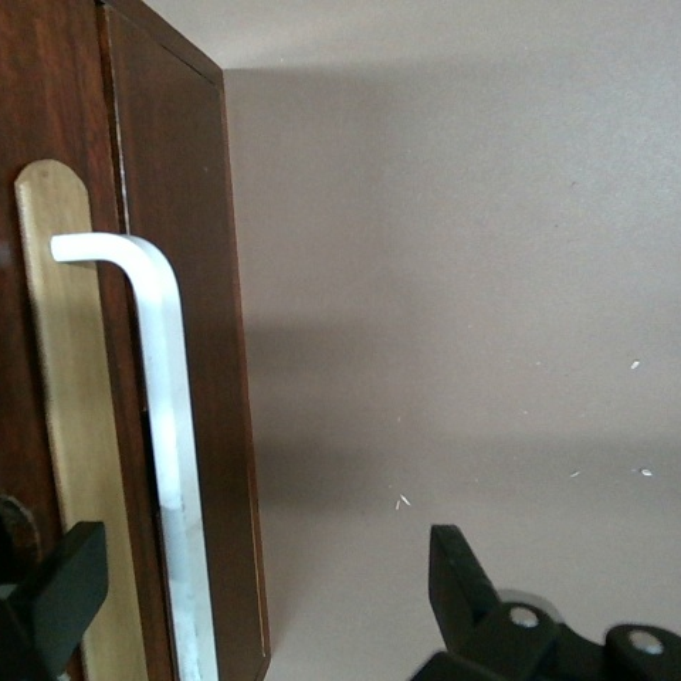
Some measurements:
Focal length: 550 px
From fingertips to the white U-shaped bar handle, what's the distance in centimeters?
Approx. 8.8 cm.
